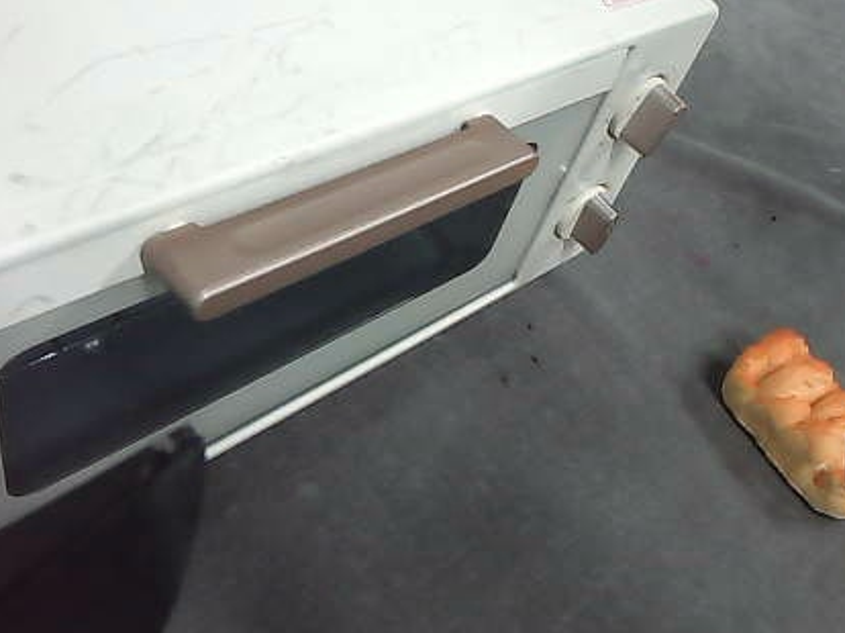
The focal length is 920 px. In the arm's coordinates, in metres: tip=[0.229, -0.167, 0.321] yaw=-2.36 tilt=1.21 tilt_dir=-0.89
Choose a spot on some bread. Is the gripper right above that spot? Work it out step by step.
Bread: pixel (784, 397)
Going straight down, the gripper lands: below the picture
Gap right in the picture ≈ 0.213 m
Gap up in the picture ≈ 0.245 m
Picture right, in the arm's axes = (cos(yaw), sin(yaw)) = (cos(-2.36), sin(-2.36)) = (-0.710, -0.704)
Picture up, in the arm's axes = (-sin(yaw), cos(yaw)) = (0.704, -0.710)
Move = gap right · picture right + gap up · picture up = 0.213 · (-0.710, -0.704) + 0.245 · (0.704, -0.710) = (0.021, -0.324) m
Target = tip + move = (0.229, -0.167) + (0.021, -0.324) = (0.250, -0.491) m
Distance to move = √(0.021² + (-0.324)²) = 0.325 m
Lined up (within 0.02 m)? 0.325 ≥ 0.02, so no
